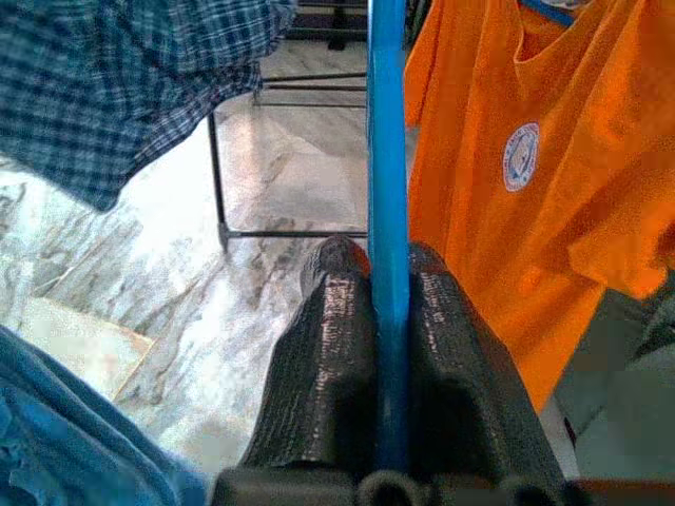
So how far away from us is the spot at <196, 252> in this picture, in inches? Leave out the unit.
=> 41.1
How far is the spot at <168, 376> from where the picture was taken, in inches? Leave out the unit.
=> 32.7
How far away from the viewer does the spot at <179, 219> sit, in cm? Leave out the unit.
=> 111.4
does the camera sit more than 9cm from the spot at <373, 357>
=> no
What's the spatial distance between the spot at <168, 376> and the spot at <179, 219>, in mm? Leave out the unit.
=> 437
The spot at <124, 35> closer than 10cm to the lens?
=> no
